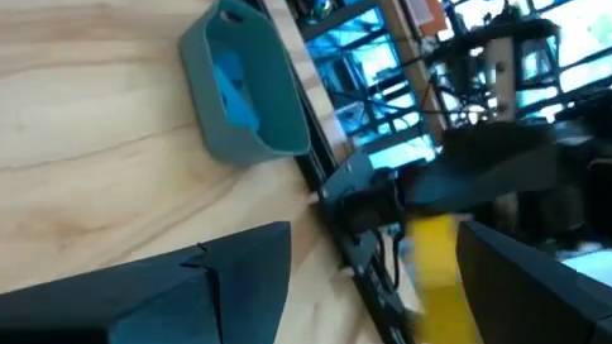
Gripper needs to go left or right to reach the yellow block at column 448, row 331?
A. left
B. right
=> B
